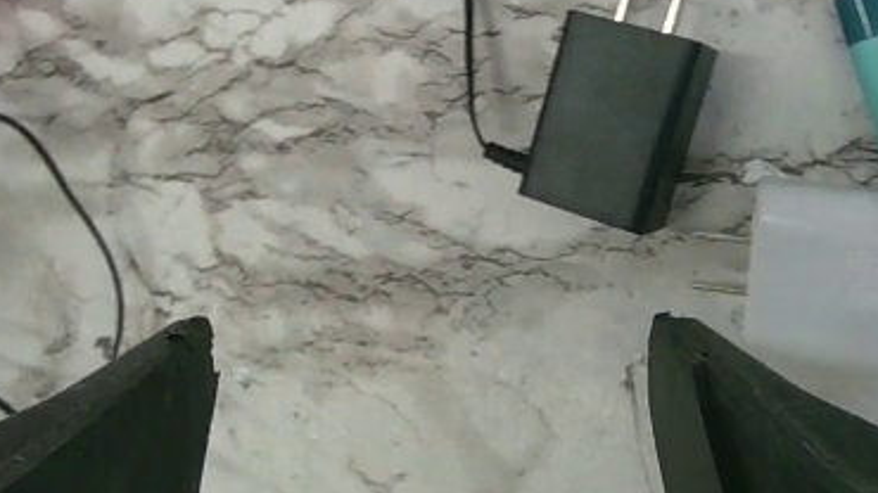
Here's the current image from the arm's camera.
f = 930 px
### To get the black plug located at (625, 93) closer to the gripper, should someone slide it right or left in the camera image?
left

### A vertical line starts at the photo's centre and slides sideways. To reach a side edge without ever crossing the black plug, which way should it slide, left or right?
left

